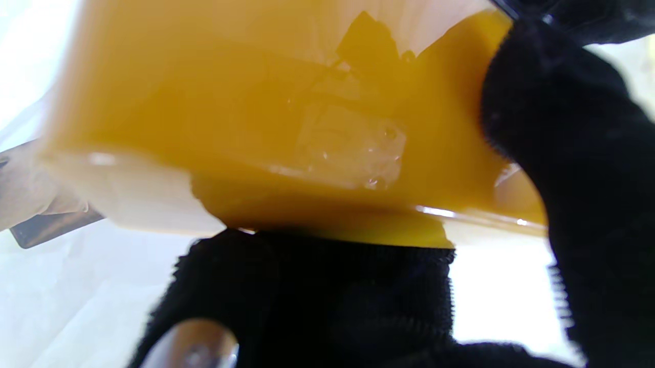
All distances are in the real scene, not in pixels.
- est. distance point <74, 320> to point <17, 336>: 0.097 metres
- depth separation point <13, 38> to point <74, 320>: 0.258 metres
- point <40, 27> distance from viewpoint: 0.242 metres
